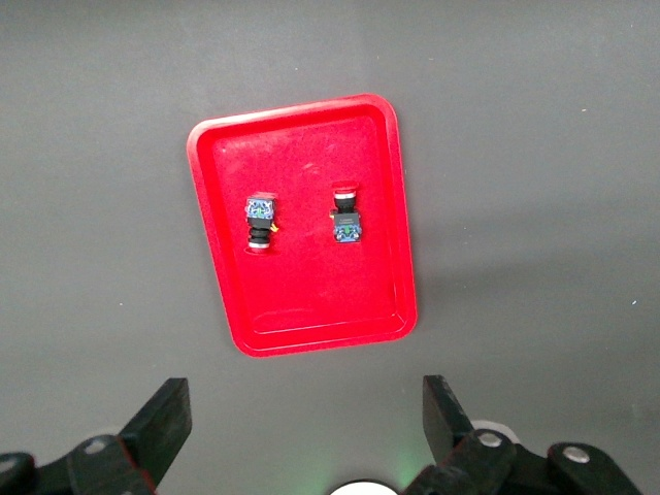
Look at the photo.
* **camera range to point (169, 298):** 58.4 centimetres
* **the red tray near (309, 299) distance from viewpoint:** 58.1 centimetres
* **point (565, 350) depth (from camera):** 60.1 centimetres
